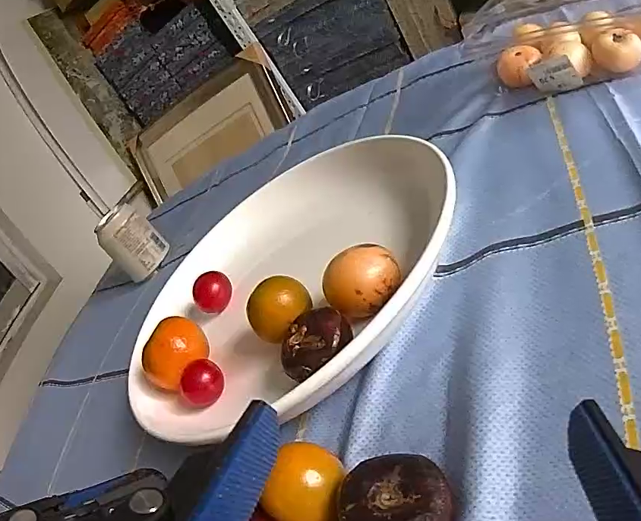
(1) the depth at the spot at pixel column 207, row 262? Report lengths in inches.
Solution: I'd say 15.4 in.
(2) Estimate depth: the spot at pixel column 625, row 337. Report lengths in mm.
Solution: Approximately 151 mm.
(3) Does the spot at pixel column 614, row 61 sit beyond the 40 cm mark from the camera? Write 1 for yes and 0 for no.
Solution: 0
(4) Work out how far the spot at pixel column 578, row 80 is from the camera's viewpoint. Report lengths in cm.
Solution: 30.0 cm or so.
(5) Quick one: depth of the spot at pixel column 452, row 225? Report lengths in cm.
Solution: 26.9 cm.
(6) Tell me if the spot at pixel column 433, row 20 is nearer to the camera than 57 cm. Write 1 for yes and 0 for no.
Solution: 0
